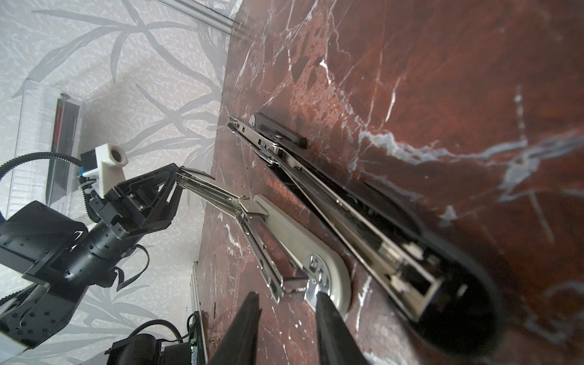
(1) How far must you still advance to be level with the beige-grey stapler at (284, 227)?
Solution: 74 millimeters
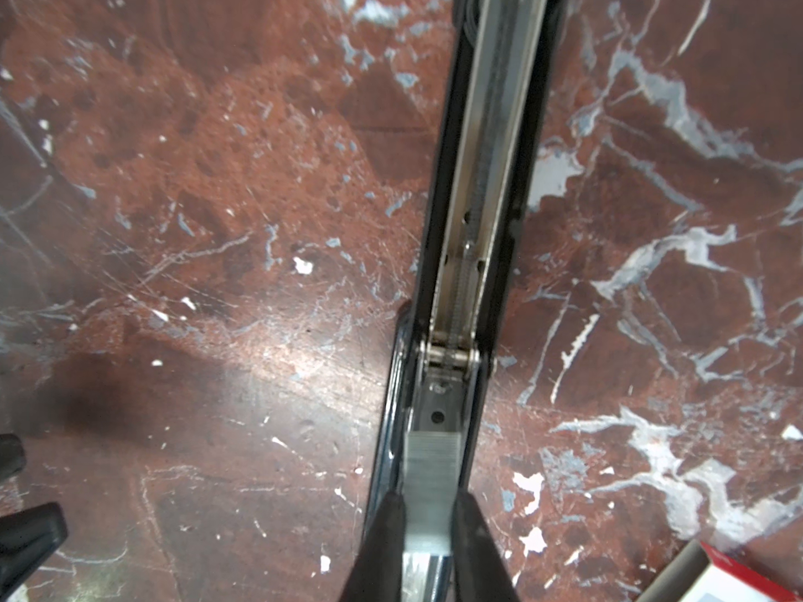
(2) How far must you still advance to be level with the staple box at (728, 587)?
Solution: 10 millimeters
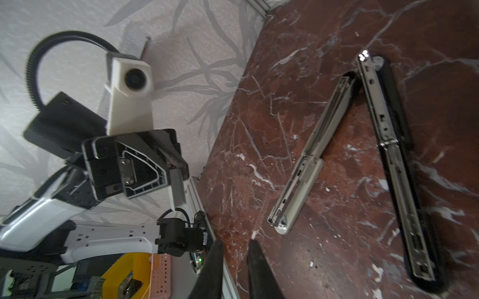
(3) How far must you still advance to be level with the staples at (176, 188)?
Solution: 63 millimeters
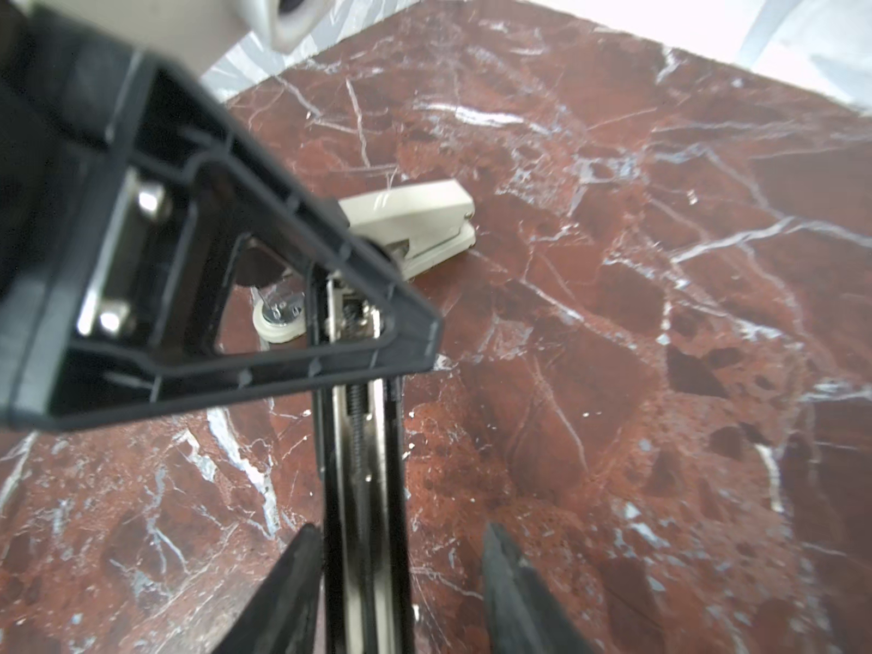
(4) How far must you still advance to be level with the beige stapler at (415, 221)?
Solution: 158 millimeters
